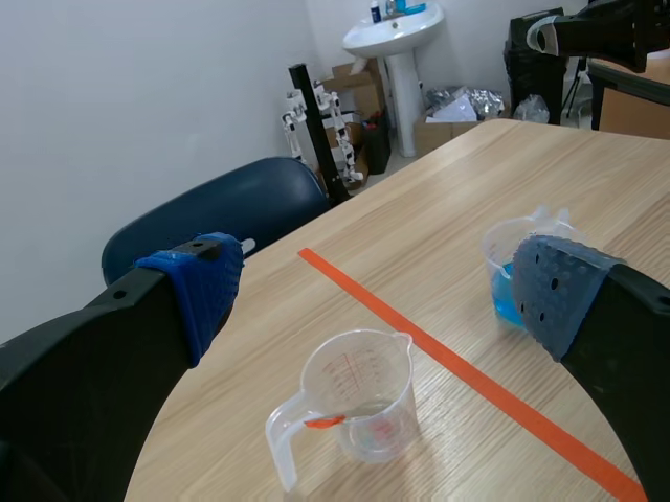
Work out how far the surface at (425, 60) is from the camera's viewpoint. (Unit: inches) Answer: Its depth is about 95.8 in.
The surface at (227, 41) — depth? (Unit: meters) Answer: Looks like 1.608 m.
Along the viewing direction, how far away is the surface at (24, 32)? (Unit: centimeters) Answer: The camera is 92.1 cm from the surface at (24, 32).
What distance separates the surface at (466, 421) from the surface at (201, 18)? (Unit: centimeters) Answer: About 160.9 cm.
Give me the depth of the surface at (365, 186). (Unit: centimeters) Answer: Its depth is about 237.2 cm.
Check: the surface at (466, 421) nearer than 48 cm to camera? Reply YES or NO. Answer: YES
